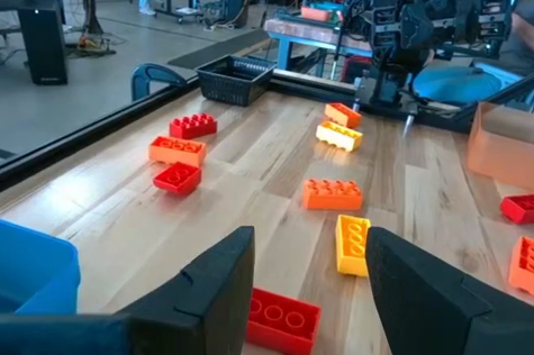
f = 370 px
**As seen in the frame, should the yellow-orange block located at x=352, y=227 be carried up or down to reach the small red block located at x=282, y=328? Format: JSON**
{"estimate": "down"}

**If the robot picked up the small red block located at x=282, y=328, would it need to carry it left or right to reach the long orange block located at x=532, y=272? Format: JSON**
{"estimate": "right"}

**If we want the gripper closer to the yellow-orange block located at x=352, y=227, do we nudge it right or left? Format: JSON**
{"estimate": "right"}

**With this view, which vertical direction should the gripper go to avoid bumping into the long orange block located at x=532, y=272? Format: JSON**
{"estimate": "up"}

